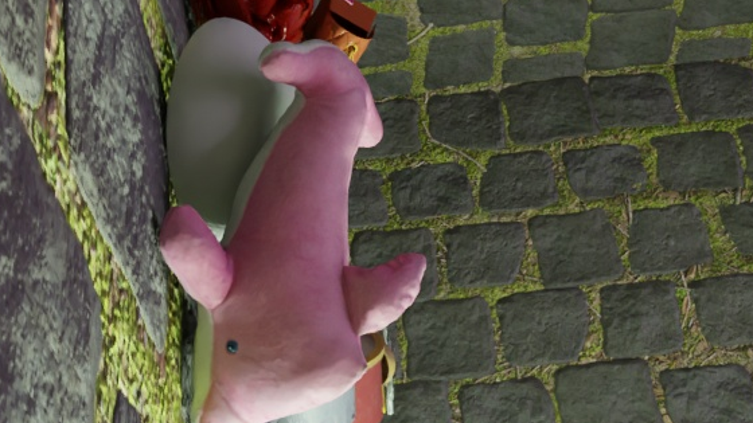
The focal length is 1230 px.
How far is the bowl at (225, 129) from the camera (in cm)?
81.5
